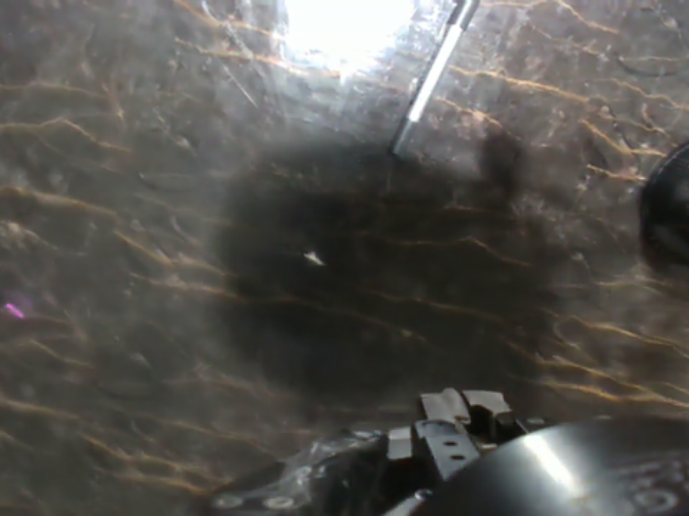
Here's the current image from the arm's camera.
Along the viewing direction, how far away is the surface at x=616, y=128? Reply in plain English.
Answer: Somewhere near 395 mm.
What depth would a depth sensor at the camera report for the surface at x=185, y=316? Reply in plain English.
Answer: 428 mm from the camera.
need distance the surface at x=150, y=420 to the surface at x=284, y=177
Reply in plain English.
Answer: Somewhere around 195 mm.
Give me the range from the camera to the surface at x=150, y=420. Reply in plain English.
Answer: The surface at x=150, y=420 sits about 449 mm away.
